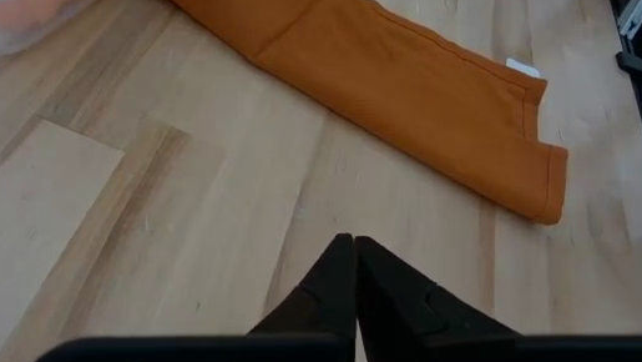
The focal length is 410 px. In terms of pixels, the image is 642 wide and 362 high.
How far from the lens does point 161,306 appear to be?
0.180 m

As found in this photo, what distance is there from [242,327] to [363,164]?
0.126m

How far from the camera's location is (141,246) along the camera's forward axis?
7.40 inches

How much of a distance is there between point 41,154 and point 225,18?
13.3 cm

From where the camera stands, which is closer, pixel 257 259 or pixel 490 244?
pixel 257 259

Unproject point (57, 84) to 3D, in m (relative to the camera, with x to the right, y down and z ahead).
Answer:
(-0.136, -0.050, 0.207)

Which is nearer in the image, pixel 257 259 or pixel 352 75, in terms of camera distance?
pixel 257 259

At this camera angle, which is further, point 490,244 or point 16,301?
point 490,244

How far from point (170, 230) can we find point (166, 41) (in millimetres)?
121

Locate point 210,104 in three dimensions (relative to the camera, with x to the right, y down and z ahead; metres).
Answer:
(-0.065, -0.045, 0.238)

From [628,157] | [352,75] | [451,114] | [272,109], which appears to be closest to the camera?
[272,109]

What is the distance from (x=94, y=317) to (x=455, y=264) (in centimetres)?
20.1

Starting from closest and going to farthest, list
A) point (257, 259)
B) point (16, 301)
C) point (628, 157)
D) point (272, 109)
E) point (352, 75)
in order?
1. point (16, 301)
2. point (257, 259)
3. point (272, 109)
4. point (352, 75)
5. point (628, 157)

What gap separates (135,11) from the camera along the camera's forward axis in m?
0.246

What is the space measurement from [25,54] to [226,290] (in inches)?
6.32

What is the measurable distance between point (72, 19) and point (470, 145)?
0.874 ft

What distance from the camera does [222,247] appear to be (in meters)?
0.203

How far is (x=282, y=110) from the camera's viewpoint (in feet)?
0.841

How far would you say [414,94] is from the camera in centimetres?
30.1

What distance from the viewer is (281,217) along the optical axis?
0.731ft

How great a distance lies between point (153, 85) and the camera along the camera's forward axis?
0.751ft

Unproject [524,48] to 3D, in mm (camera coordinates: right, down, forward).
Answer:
(207, -135, 412)

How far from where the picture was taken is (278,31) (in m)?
0.266
